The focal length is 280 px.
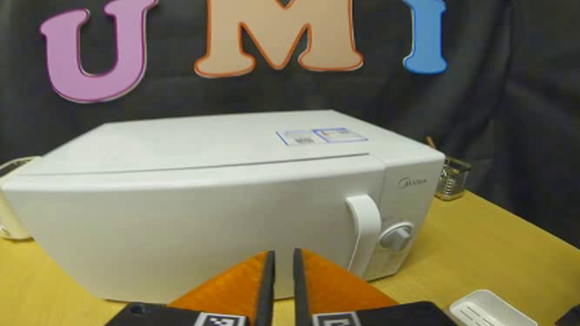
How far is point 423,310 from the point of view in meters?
0.07

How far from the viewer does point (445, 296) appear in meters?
0.31

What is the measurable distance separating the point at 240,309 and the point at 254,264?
0.04 metres

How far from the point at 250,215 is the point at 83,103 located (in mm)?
527

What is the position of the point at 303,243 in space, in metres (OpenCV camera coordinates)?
(0.012, 0.082, 0.237)

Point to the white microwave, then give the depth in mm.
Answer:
[208, 205], 198 mm

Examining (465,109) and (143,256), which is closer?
(143,256)

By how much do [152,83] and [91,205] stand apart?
0.40 m

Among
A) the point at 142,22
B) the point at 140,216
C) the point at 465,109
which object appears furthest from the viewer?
the point at 465,109

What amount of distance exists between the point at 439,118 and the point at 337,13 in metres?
0.37

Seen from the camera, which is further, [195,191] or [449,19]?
[449,19]

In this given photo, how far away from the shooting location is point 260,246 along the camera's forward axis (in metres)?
0.23

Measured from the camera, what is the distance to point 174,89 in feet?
1.66

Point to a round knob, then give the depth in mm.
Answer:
[395, 237], 264 mm

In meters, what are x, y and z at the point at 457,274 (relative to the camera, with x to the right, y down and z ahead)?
(0.263, 0.200, 0.345)

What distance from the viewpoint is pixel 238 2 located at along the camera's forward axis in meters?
0.45

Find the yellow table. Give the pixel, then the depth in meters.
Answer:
(503, 240), 0.400 meters

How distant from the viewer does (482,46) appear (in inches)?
20.69

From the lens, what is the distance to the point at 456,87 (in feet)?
1.90

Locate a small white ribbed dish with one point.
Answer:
(491,318)

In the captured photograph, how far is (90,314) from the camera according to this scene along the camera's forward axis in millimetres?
252
